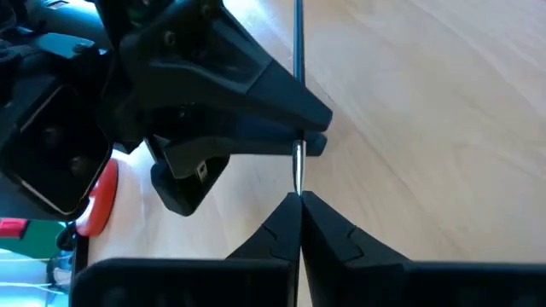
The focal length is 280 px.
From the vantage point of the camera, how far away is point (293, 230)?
71 mm

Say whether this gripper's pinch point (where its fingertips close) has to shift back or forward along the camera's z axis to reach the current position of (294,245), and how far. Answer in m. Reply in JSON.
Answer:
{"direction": "back", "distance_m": 0.046}

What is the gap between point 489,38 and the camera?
13.2 centimetres

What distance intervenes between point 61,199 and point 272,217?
0.099 m

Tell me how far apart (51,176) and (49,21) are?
7.4 centimetres

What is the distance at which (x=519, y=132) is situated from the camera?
116 mm

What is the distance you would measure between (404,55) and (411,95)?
1.02 inches

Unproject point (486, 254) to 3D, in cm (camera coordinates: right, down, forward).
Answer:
(8.8, 4.1, 11.4)

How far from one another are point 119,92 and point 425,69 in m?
0.158

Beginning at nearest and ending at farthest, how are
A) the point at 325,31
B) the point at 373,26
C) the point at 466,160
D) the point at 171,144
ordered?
1. the point at 466,160
2. the point at 171,144
3. the point at 373,26
4. the point at 325,31

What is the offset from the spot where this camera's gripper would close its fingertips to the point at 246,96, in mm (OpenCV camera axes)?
(-22, -44, 8)

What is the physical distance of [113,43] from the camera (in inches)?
4.58

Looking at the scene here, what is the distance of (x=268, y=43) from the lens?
0.257 metres

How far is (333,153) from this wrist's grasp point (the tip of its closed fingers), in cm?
7.8

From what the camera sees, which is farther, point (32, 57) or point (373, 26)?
point (373, 26)

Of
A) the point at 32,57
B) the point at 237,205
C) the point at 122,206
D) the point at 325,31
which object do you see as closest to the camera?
the point at 32,57

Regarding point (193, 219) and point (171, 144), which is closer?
point (171, 144)

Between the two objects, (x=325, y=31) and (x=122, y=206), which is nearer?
(x=325, y=31)

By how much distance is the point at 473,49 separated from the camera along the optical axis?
0.445ft

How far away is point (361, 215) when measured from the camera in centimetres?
15.7

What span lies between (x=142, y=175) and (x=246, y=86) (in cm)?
34.9

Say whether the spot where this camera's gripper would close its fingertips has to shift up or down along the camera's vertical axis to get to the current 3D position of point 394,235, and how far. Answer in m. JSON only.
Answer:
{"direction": "down", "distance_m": 0.022}

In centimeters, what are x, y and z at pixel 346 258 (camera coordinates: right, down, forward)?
(1.5, 2.2, 5.8)

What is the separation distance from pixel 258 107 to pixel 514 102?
11.2cm

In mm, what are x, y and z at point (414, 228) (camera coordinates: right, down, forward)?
(69, 36, 136)

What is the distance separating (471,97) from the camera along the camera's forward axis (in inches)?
5.17

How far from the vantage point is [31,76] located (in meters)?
0.105
